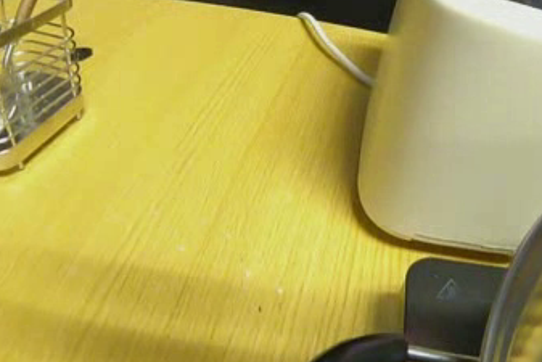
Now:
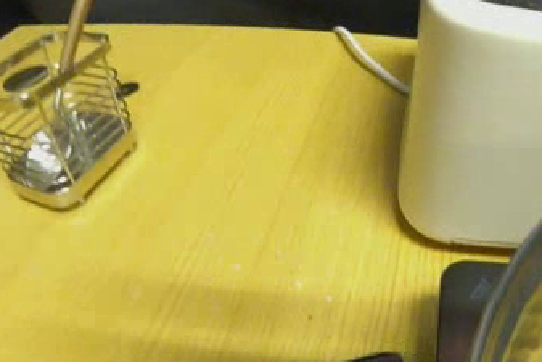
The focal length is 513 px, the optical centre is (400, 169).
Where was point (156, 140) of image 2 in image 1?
[106, 109]
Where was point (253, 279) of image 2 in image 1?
[198, 263]
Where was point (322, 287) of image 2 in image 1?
[271, 276]
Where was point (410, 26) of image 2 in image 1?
[381, 19]
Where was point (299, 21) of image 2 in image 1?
[265, 4]
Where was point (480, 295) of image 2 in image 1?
[450, 294]
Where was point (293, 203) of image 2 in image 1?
[244, 187]
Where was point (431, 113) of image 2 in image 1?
[406, 104]
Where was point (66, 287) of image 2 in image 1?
out of view
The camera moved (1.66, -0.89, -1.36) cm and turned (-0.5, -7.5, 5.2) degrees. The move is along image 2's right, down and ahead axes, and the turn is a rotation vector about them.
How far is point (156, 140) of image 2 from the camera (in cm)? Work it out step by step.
Same point in image 1: (106, 109)
Lens distortion: too large to triangulate
Estimated depth ≈ 38.4 cm
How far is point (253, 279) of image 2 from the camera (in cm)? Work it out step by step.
Same point in image 1: (198, 263)
Lens distortion: too large to triangulate
Estimated depth ≈ 29.0 cm
